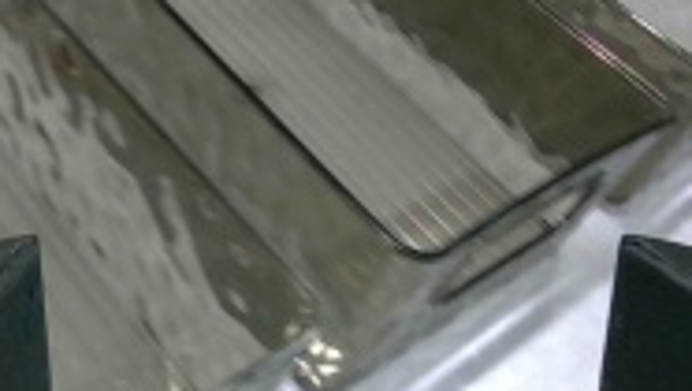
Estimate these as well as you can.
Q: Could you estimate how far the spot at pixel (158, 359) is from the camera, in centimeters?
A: I'd say 24.4 cm.
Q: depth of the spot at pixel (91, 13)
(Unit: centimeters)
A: It's roughly 27.5 cm from the lens.
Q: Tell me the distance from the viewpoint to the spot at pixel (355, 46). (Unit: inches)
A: That's 15.8 in.
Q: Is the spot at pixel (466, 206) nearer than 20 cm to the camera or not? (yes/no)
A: No
